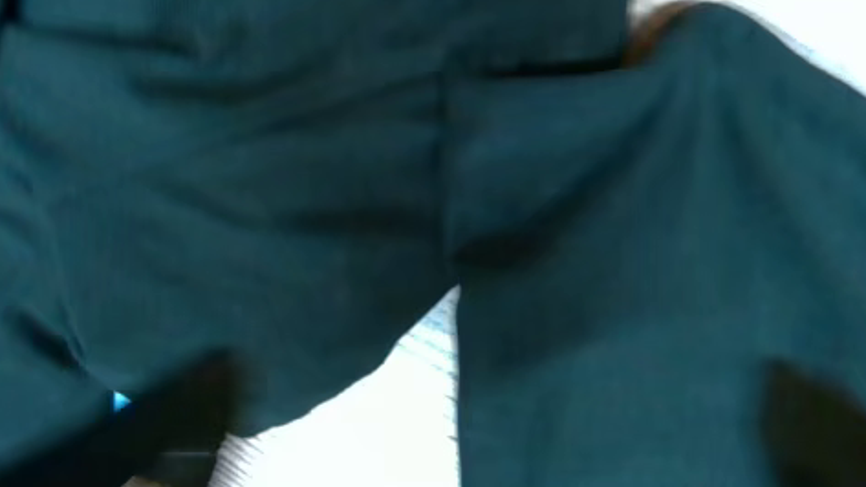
I need the offset from my fingertips to the fabric located at <284, 119> along my own left/right, up/down and forward/back axes.
[A] right by 68 mm / up by 4 mm / forward by 104 mm
[B] left by 68 mm / up by 4 mm / forward by 104 mm
Answer: B
